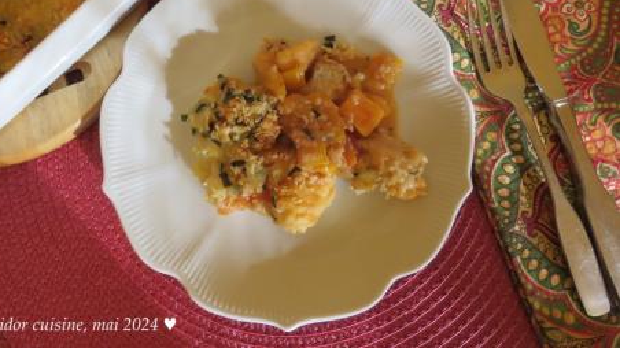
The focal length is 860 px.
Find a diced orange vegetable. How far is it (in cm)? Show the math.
Pixel: (361, 113)
Opposite edges: (347, 97), (375, 128)
Size in the image = √((375 − 347)² + (128 − 97)²) = 42 px
True size ≈ 2.4 cm
Depth = focal length × true size ÷ size in the image = 860 × 2.4 ÷ 42 = 49.1 cm
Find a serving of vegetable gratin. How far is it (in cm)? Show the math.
Pixel: (302, 132)
Opposite edges: (195, 148), (395, 118)
Size in the image = √((395 − 195)² + (148 − 118)²) = 202 px
True size ≈ 11.7 cm
Depth = focal length × true size ÷ size in the image = 860 × 11.7 ÷ 202 = 49.8 cm
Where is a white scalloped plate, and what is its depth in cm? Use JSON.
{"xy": [248, 239], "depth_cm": 50.6}
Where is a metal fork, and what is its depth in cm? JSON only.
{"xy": [515, 93], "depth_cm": 52.8}
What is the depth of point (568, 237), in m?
0.497
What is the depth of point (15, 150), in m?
0.508
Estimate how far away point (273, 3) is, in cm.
54.2
